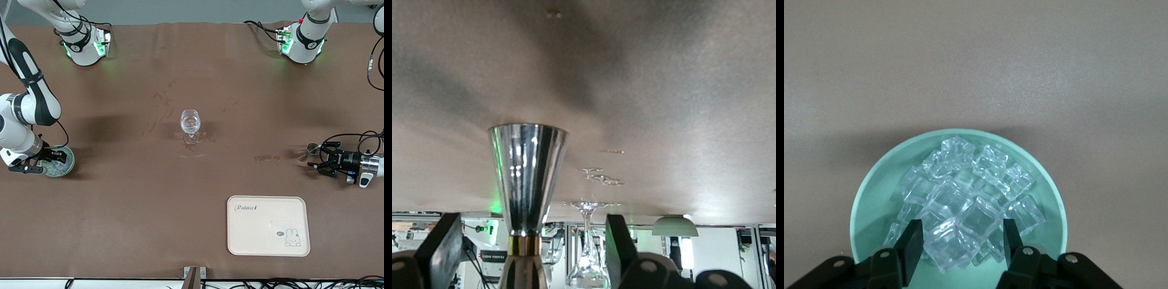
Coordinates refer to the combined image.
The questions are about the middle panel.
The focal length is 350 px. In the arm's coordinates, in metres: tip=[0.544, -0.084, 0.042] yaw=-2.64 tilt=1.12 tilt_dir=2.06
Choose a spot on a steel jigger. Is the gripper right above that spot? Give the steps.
Steel jigger: at (526, 159)
Where the gripper would land: (532, 242)
Offset right in the picture ~ -0.003 m
Offset up in the picture ~ 0.012 m
Picture right, in the arm's axes = (cos(yaw), sin(yaw)) = (cos(-2.64), sin(-2.64)) = (-0.877, -0.481)
Picture up, in the arm's axes = (-sin(yaw), cos(yaw)) = (0.481, -0.877)
Move = offset right * picture right + offset up * picture up = -0.003 * (-0.877, -0.481) + 0.012 * (0.481, -0.877) = (0.008, -0.009) m
Goal = tip + move = (0.544, -0.084) + (0.008, -0.009) = (0.552, -0.093) m
Length of the move = sqrt(0.008**2 + (-0.009)**2) = 0.012 m
Lined up (within 0.02 m)? 0.012 < 0.02, so yes
